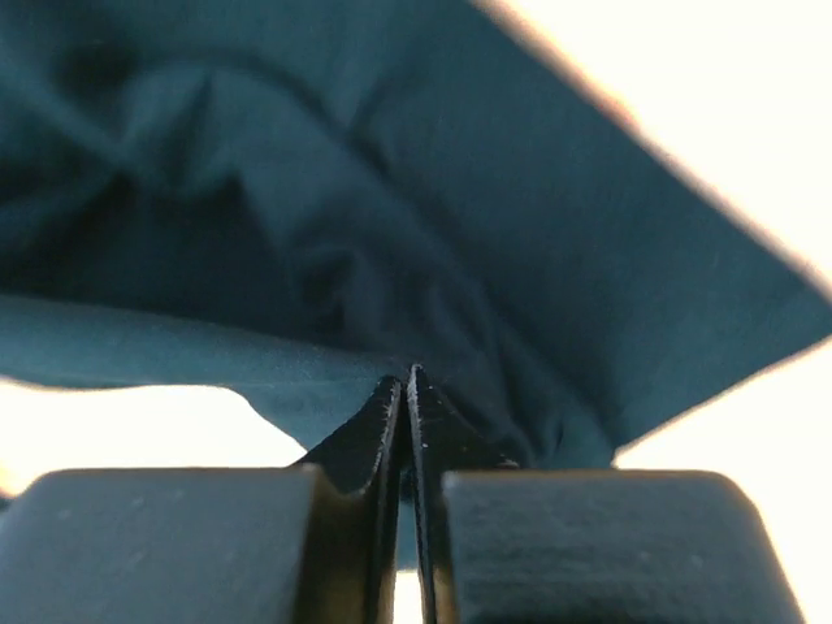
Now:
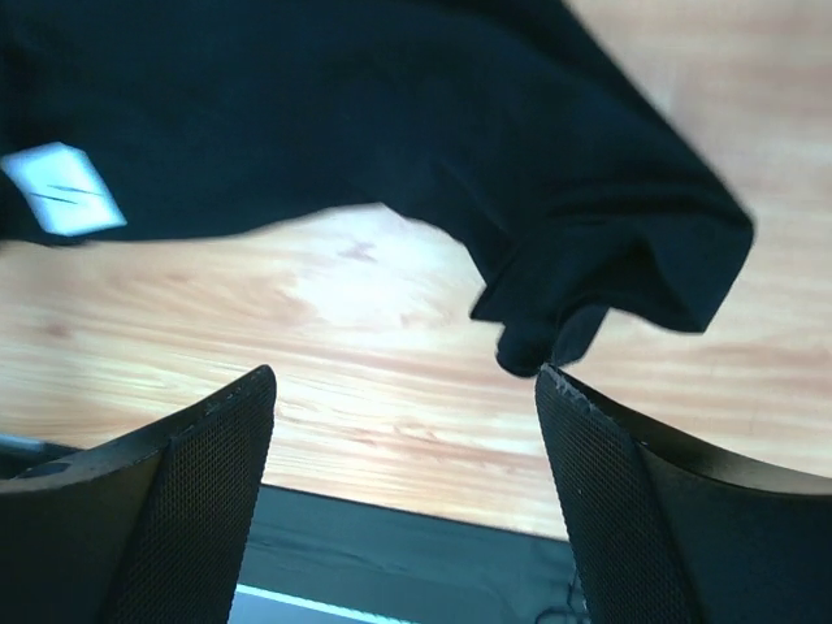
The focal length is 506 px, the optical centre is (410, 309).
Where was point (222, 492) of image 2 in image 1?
on the gripper
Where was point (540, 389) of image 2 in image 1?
on the gripper
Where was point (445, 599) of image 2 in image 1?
out of view
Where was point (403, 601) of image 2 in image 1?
out of view
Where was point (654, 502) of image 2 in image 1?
on the gripper
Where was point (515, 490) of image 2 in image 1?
out of view
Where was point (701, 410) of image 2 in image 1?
out of view
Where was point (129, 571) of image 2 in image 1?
on the gripper
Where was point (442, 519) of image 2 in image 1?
out of view
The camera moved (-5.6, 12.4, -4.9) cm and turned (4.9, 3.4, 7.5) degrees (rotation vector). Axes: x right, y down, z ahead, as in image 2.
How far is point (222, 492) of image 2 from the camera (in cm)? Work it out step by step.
In image 1: it moves with the camera, so can't triangulate
Estimated depth ≈ 10.5 cm
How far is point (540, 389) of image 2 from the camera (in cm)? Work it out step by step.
In image 1: it moves with the camera, so can't triangulate
Estimated depth ≈ 14.7 cm
